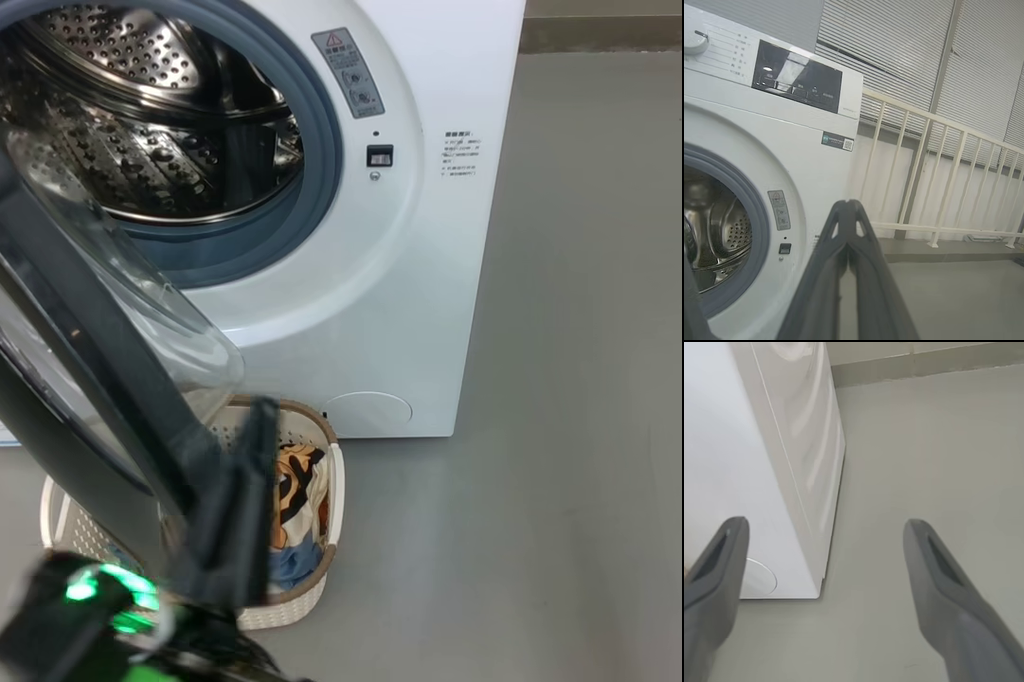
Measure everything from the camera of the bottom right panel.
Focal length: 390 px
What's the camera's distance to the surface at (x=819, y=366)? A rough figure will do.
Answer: 65 cm
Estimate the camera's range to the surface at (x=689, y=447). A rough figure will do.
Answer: 41 cm
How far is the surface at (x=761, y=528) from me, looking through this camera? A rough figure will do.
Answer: 49 cm
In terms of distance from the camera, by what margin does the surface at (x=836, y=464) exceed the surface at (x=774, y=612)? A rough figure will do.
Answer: 15 cm
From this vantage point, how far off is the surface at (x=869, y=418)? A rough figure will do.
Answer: 98 cm
